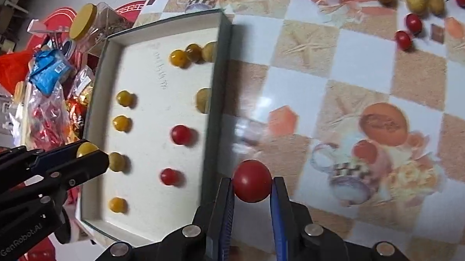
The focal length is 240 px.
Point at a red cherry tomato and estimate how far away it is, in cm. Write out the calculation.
Pixel: (253, 176)
Edges: (252, 159), (252, 202)
Apparent size = 202 − 159 = 43 px
Physical size ≈ 2.2 cm
Depth = focal length × physical size / apparent size = 240 × 2.2 / 43 = 12.3 cm
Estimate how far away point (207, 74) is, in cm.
27.8
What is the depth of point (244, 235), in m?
0.235
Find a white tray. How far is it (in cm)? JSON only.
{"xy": [134, 63], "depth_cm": 32.3}
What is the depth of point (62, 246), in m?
1.204
